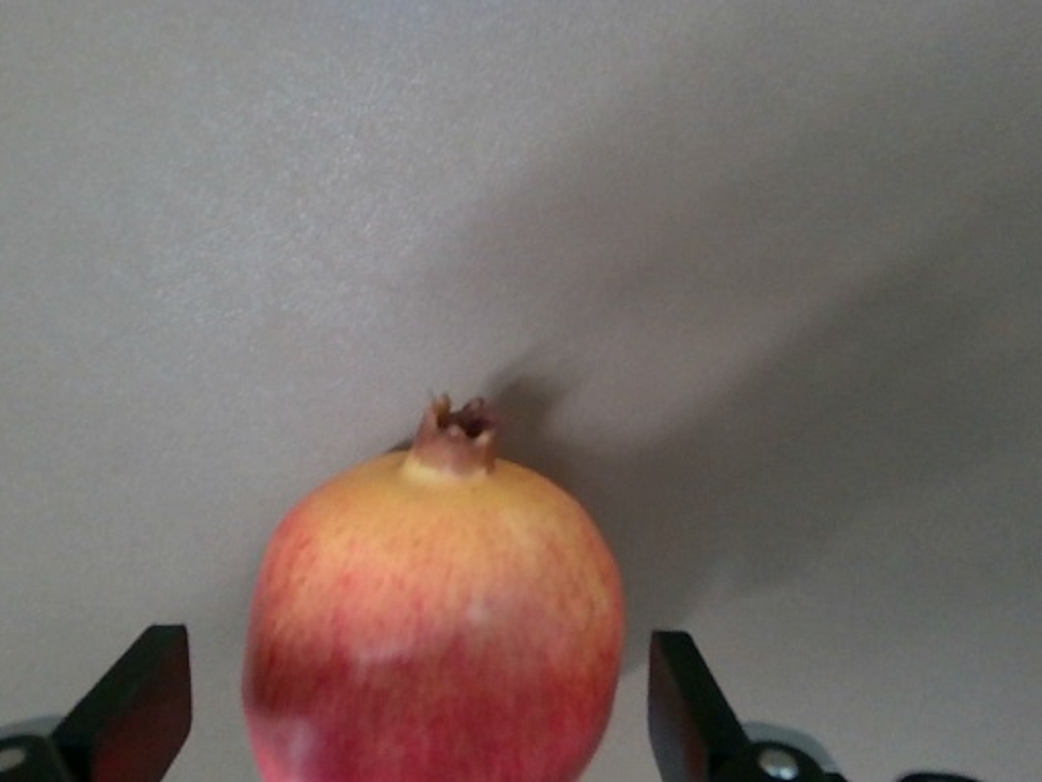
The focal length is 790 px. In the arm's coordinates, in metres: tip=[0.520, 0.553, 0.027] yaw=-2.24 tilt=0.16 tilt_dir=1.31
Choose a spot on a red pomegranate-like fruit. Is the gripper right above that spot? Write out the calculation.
Red pomegranate-like fruit: pixel (433, 663)
Going straight down, the gripper lands at: (426, 646)
Offset right in the image ~ 0.009 m
Offset up in the image ~ 0.017 m (measured in the arm's xy plane; from this camera angle, the point appears below the landing spot)
Image right, in the arm's axes = (cos(yaw), sin(yaw)) = (cos(-2.24), sin(-2.24)) = (-0.620, -0.784)
Image up, in the arm's axes = (-sin(yaw), cos(yaw)) = (0.784, -0.620)
Move = offset right * image right + offset up * image up = 0.009 * (-0.620, -0.784) + 0.017 * (0.784, -0.620) = (0.008, -0.018) m
Target = tip + move = (0.520, 0.553) + (0.008, -0.018) = (0.528, 0.535) m
Distance to move = sqrt(0.008**2 + (-0.018)**2) = 0.01970 m
Lined up (within 0.02 m)? 0.01970 < 0.02, so yes
